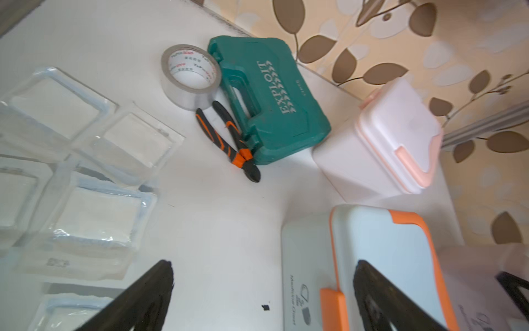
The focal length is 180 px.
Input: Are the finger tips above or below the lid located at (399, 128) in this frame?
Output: Below.
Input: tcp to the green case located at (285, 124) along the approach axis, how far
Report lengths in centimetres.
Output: 27.4 cm.
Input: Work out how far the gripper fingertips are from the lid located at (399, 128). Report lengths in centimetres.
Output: 33.2 cm.
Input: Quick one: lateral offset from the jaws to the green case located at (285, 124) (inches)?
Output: Right 1.6 in.
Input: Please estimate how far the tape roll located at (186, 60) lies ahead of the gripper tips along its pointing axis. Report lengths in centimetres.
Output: 31.6 cm.
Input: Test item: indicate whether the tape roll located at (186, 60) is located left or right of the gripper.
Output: Left.
